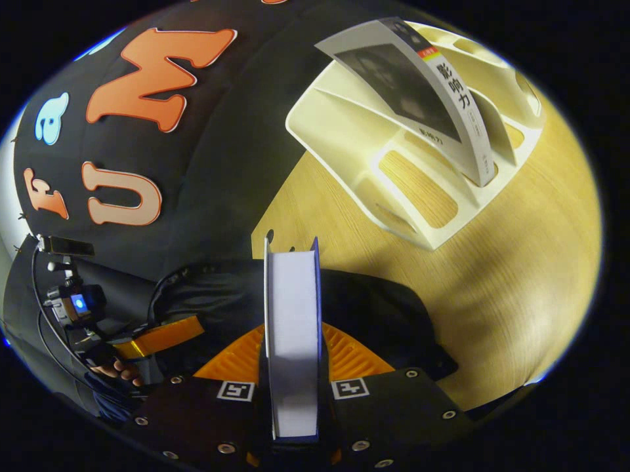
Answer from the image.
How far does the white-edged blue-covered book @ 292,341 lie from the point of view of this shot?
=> Roughly 11 cm.
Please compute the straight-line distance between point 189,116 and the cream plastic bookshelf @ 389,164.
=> Roughly 47 cm.
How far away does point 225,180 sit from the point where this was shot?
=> Roughly 59 cm.
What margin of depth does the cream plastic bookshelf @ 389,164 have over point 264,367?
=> Roughly 24 cm.
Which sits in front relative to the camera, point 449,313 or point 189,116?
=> Point 449,313.
